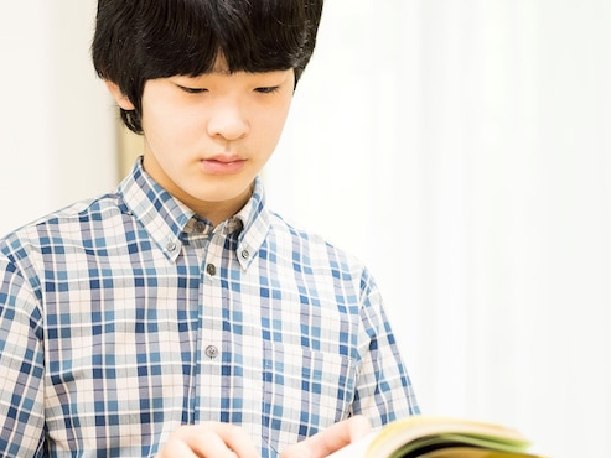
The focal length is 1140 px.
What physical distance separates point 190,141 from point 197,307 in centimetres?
20

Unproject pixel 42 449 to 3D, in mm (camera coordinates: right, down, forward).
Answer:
(-259, 219, 1118)

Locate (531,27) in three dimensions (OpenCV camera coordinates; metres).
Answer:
(0.56, -0.50, 2.91)

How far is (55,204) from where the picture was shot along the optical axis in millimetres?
2088

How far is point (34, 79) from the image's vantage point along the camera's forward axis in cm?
207

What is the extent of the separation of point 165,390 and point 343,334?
23 centimetres

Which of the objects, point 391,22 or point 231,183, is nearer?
point 231,183

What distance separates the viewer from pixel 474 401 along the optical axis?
2731 mm

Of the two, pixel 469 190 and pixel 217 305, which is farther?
pixel 469 190

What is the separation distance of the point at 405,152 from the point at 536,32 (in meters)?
0.53

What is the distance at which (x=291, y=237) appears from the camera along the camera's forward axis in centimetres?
134

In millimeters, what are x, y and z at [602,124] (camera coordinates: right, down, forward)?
(771, -272, 3031)

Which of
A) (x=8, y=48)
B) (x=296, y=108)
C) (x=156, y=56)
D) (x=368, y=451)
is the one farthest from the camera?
(x=296, y=108)

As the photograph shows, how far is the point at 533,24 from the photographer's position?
291 centimetres

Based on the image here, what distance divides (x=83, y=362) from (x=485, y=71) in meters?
1.89

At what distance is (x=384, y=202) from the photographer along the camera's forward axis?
2.64m

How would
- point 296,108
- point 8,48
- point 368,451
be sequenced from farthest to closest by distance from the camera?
point 296,108
point 8,48
point 368,451

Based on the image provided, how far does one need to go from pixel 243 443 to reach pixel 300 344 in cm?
42

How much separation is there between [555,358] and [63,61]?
4.87 ft

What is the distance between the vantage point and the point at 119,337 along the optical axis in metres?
1.14

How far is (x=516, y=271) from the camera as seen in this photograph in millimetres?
2859

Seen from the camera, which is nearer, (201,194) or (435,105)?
(201,194)

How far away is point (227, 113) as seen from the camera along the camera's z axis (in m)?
1.06
